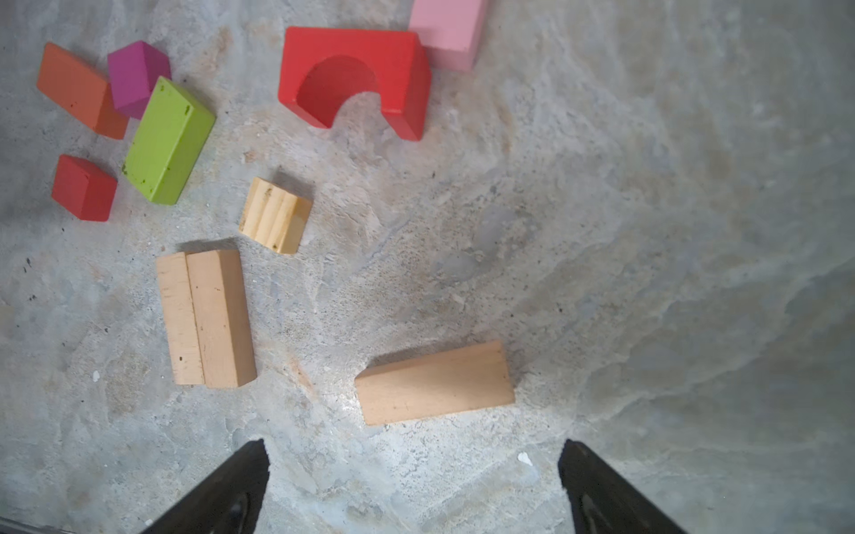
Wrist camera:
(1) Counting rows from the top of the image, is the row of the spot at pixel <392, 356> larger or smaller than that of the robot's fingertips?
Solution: Smaller.
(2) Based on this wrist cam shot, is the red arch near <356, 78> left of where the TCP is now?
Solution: Yes.
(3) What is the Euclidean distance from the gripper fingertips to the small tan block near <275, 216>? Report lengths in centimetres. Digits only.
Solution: 12.7
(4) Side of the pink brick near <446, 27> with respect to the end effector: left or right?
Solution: right
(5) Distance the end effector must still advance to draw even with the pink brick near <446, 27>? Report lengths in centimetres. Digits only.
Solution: 9.6
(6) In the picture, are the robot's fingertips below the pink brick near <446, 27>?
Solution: Yes.
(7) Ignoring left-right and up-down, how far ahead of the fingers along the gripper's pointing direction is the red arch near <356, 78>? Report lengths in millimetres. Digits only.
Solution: 105
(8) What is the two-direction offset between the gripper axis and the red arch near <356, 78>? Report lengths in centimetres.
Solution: left: 2.4 / up: 10.6
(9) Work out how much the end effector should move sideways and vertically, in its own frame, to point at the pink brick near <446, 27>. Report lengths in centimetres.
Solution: right: 1.6 / up: 12.2
